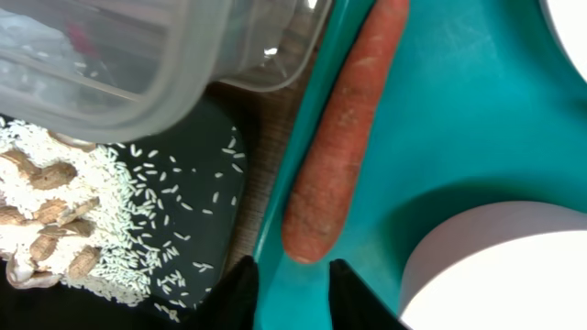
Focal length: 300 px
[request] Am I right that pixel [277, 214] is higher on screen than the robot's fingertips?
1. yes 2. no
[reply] 1.
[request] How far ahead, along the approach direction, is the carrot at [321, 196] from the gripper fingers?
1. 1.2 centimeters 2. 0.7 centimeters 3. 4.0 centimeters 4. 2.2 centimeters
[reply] 3.
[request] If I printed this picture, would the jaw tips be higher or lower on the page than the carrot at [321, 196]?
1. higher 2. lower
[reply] 2.
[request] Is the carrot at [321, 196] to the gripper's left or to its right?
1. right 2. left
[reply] 1.
